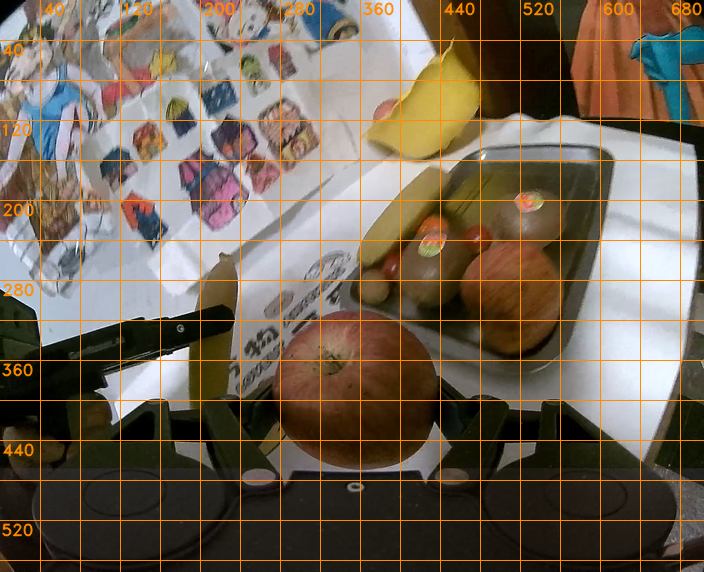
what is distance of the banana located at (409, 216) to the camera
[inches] 11.1 inches
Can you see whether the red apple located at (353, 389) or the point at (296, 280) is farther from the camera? the point at (296, 280)
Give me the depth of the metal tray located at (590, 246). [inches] 7.7 inches
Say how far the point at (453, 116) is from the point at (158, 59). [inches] 15.8 inches
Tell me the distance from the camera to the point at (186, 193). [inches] 14.7 inches
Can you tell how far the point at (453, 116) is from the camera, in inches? 14.5 inches
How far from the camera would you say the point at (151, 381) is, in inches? 14.6 inches
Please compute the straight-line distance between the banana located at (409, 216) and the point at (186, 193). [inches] 11.5 inches
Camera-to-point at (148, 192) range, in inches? 13.5 inches
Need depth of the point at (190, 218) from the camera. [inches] 15.2 inches
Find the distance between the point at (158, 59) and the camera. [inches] 11.0 inches
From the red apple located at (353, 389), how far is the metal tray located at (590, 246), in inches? 8.4 inches
